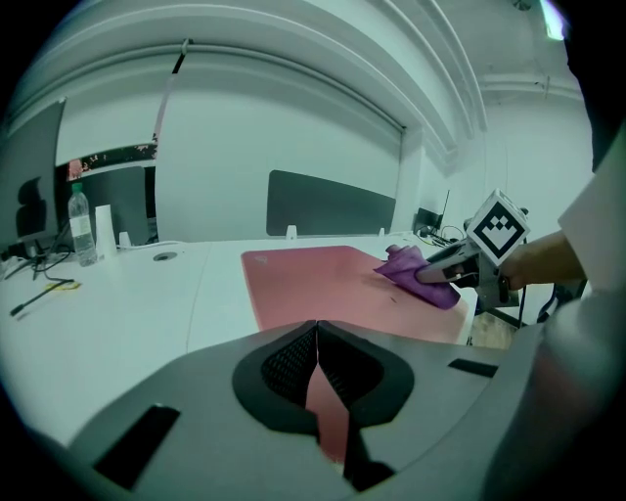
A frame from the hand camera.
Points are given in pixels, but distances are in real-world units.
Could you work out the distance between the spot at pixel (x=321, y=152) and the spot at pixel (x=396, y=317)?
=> 90.6 centimetres
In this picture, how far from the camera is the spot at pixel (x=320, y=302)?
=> 22.5 centimetres
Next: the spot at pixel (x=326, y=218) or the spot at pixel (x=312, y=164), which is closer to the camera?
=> the spot at pixel (x=326, y=218)
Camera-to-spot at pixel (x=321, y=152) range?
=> 78.7 centimetres
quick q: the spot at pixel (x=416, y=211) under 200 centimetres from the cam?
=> yes
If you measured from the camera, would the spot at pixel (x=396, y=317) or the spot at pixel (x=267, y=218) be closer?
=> the spot at pixel (x=396, y=317)
